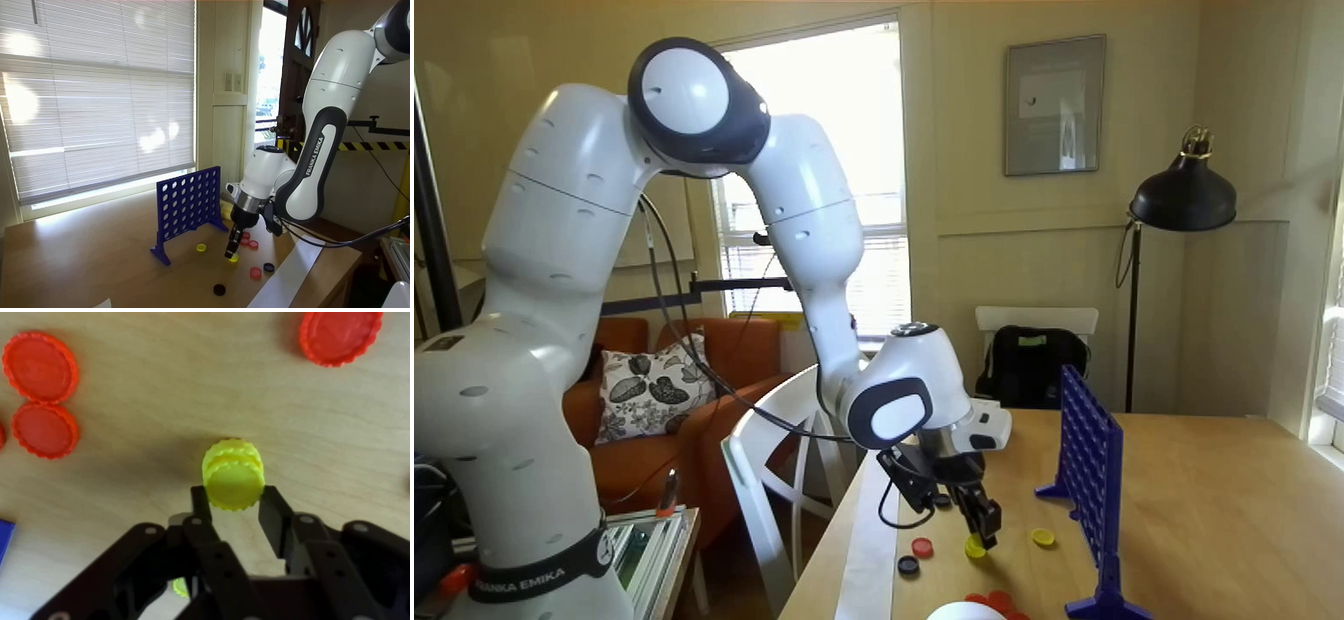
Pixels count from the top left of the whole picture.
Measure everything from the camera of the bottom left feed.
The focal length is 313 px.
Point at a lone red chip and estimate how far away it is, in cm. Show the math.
Pixel: (341, 335)
Opposite edges: (299, 339), (375, 339)
Size in the image = 375 - 299 = 76 px
True size: about 3.1 cm
Distance = focal length * true size / size in the image = 313 * 3.1 / 76 = 12.8 cm
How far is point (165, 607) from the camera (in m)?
0.268
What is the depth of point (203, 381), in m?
0.149
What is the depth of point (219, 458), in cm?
15.5
